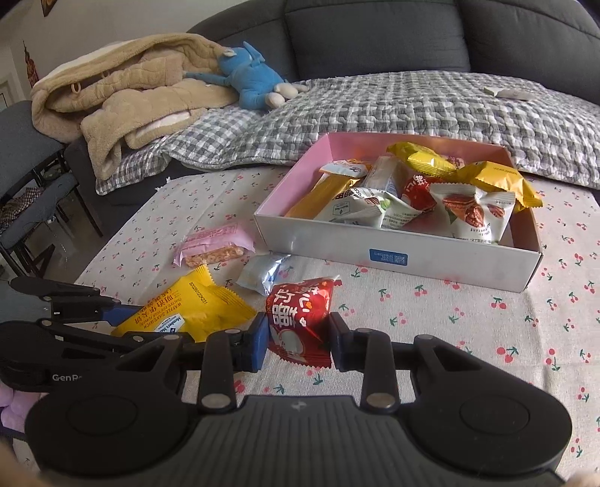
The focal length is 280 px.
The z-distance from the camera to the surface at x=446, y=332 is 17.4 cm.
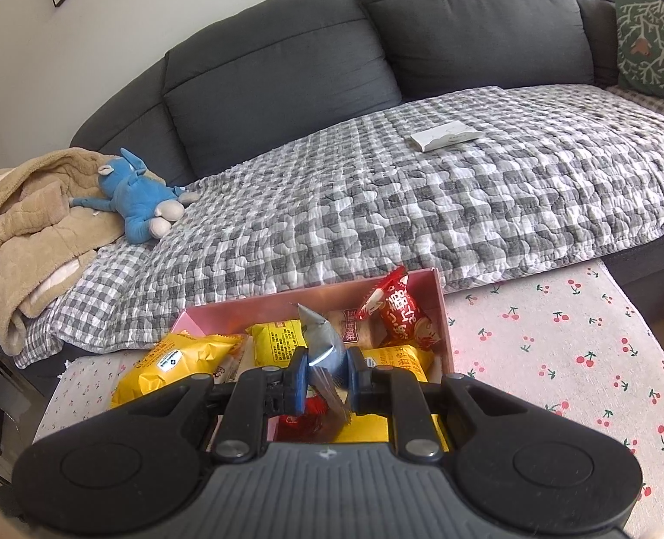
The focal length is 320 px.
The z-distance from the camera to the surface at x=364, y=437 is 13.0 cm.
